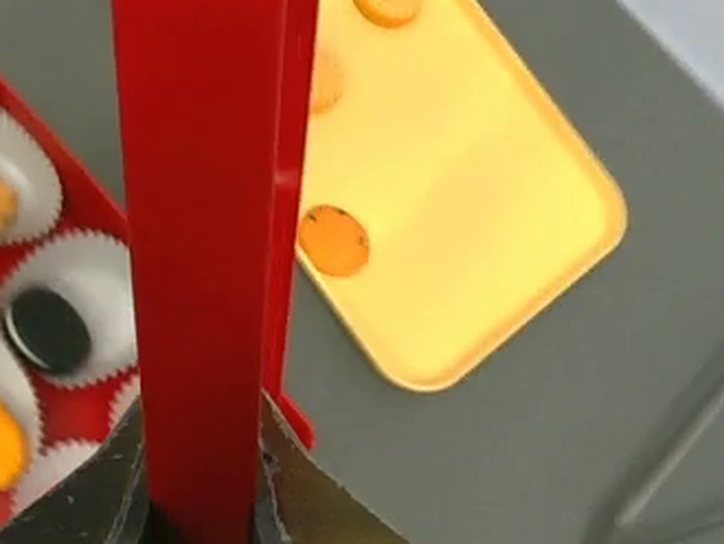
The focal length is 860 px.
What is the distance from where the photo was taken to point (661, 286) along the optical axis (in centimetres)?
60.1

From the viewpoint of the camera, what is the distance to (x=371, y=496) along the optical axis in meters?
0.465

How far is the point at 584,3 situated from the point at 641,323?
0.789ft

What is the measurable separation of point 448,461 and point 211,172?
17.40 inches

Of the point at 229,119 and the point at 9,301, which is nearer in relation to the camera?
the point at 229,119

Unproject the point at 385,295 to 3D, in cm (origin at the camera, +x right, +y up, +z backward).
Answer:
(1.2, -1.4, -50.5)

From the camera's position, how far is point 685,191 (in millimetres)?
638

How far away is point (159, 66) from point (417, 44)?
1.743 feet

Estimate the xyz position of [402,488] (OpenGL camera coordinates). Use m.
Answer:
(0.021, -0.118, -0.474)

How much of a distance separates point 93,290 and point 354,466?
0.551 feet

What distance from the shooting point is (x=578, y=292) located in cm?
56.8

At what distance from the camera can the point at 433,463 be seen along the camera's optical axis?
19.17 inches

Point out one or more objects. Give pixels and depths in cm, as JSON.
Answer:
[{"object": "red lid", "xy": [209, 84], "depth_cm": 6.4}, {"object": "tray", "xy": [470, 194], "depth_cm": 55.4}]

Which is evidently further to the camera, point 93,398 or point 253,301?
point 93,398

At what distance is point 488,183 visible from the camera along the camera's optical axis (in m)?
0.563

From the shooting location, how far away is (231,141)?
67mm

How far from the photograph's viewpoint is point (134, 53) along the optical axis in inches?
2.41

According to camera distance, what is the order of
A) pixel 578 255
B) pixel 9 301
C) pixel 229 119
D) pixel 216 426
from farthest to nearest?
pixel 578 255, pixel 9 301, pixel 216 426, pixel 229 119
